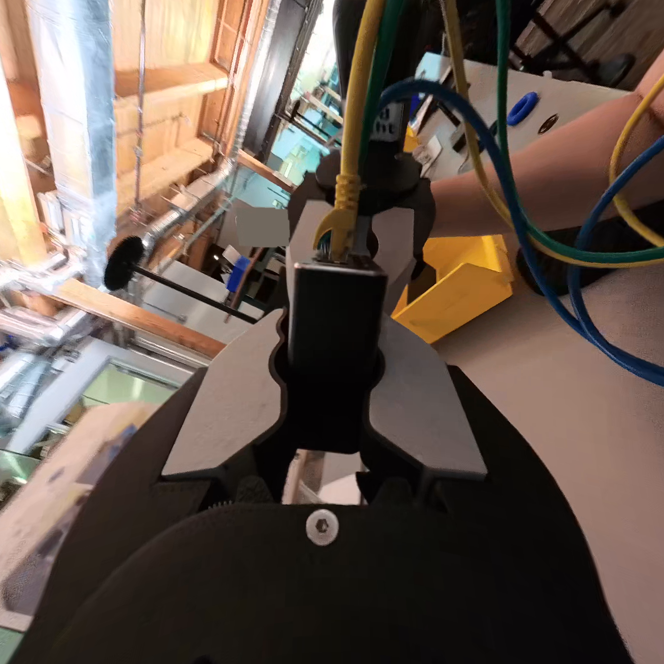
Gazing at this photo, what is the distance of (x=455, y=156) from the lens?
2.907 ft

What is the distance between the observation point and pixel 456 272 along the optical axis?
37.0 cm

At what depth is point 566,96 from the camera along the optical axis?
487 mm

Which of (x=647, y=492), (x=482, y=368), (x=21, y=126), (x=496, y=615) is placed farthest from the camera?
(x=21, y=126)

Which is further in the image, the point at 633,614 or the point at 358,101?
the point at 633,614

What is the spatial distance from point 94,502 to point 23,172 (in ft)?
10.464

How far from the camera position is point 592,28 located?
1.675m

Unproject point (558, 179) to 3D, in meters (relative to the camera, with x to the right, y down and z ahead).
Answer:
(0.209, -0.140, 0.259)

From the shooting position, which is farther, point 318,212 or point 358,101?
point 318,212

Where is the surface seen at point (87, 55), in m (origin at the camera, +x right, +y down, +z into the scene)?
(-1.530, -1.732, 1.757)

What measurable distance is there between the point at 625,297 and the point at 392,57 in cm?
30.8

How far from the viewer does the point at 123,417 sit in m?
0.489

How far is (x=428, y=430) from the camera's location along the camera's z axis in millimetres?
71

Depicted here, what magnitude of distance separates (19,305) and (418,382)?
4.203 meters

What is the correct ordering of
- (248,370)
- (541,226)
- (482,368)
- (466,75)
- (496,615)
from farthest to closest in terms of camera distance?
(466,75) > (482,368) > (541,226) > (248,370) > (496,615)

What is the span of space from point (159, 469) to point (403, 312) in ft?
1.374

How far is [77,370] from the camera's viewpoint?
344.4cm

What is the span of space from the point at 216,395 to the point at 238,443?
0.020 metres

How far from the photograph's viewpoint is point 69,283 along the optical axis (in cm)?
270.5

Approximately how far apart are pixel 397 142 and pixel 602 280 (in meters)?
0.276

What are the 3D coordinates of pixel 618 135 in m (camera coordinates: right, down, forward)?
(0.245, -0.168, 0.239)

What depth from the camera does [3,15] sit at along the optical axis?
200.3 cm

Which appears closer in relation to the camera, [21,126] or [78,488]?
[78,488]
